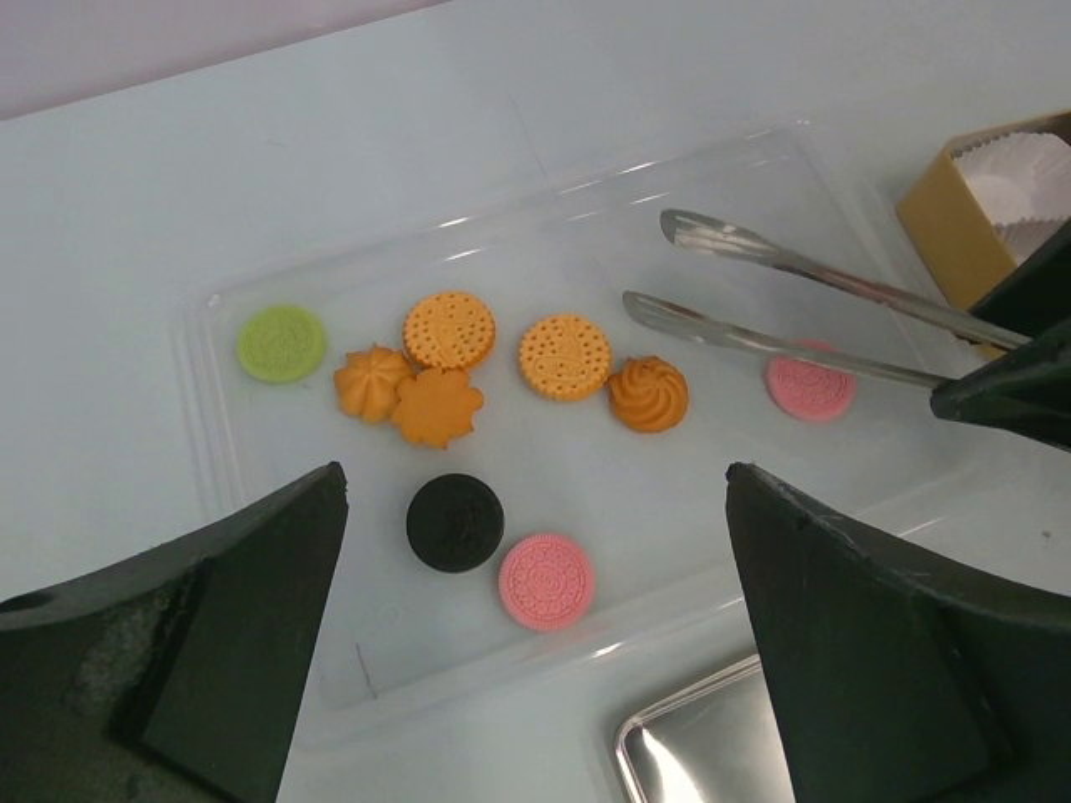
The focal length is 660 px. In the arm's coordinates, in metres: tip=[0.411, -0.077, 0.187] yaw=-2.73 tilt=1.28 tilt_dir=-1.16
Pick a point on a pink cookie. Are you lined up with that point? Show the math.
Pink cookie: pixel (548, 576)
Where the gripper would land if it went straight down: (537, 583)
Gap right in the image ≈ 0.005 m
Gap up in the image ≈ 0.003 m
Image right, in the arm's axes = (cos(yaw), sin(yaw)) = (cos(-2.73), sin(-2.73)) = (-0.916, -0.400)
Image up, in the arm's axes = (-sin(yaw), cos(yaw)) = (0.400, -0.916)
Move = gap right × image right + gap up × image up = 0.005 × (-0.916, -0.400) + 0.003 × (0.400, -0.916) = (-0.003, -0.005) m
New position = tip + move = (0.411, -0.077) + (-0.003, -0.005) = (0.408, -0.082) m
Distance to move = √((-0.003)² + (-0.005)²) = 0.006 m
Lined up (within 0.02 m)? 0.006 < 0.02, so yes
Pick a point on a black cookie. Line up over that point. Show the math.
Black cookie: pixel (456, 519)
Where the gripper would land if it went straight down: (537, 583)
Gap right in the image ≈ -0.038 m
Gap up in the image ≈ 0.028 m
Image right, in the arm's axes = (cos(yaw), sin(yaw)) = (cos(-2.73), sin(-2.73)) = (-0.916, -0.400)
Image up, in the arm's axes = (-sin(yaw), cos(yaw)) = (0.400, -0.916)
Move = gap right × image right + gap up × image up = -0.038 × (-0.916, -0.400) + 0.028 × (0.400, -0.916) = (0.046, -0.010) m
New position = tip + move = (0.411, -0.077) + (0.046, -0.010) = (0.457, -0.087) m
Distance to move = √(0.046² + (-0.010)²) = 0.047 m
Lined up before the move (within 0.02 m)? 0.047 ≥ 0.02, so no
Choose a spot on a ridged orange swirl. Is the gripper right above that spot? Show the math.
Ridged orange swirl: pixel (648, 388)
Where the gripper would land if it went straight down: (537, 583)
Gap right in the image ≈ 0.056 m
Gap up in the image ≈ 0.094 m
Image right, in the arm's axes = (cos(yaw), sin(yaw)) = (cos(-2.73), sin(-2.73)) = (-0.916, -0.400)
Image up, in the arm's axes = (-sin(yaw), cos(yaw)) = (0.400, -0.916)
Move = gap right × image right + gap up × image up = 0.056 × (-0.916, -0.400) + 0.094 × (0.400, -0.916) = (-0.014, -0.109) m
New position = tip + move = (0.411, -0.077) + (-0.014, -0.109) = (0.397, -0.186) m
Distance to move = √((-0.014)² + (-0.109)²) = 0.110 m
Lined up (within 0.02 m)? 0.110 ≥ 0.02, so no
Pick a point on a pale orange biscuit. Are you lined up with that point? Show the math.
Pale orange biscuit: pixel (566, 355)
Where the gripper would land if it went straight down: (537, 583)
Gap right in the image ≈ 0.015 m
Gap up in the image ≈ 0.115 m
Image right, in the arm's axes = (cos(yaw), sin(yaw)) = (cos(-2.73), sin(-2.73)) = (-0.916, -0.400)
Image up, in the arm's axes = (-sin(yaw), cos(yaw)) = (0.400, -0.916)
Move = gap right × image right + gap up × image up = 0.015 × (-0.916, -0.400) + 0.115 × (0.400, -0.916) = (0.032, -0.111) m
New position = tip + move = (0.411, -0.077) + (0.032, -0.111) = (0.443, -0.188) m
Distance to move = √(0.032² + (-0.111)²) = 0.116 m
Lined up (within 0.02 m)? 0.116 ≥ 0.02, so no
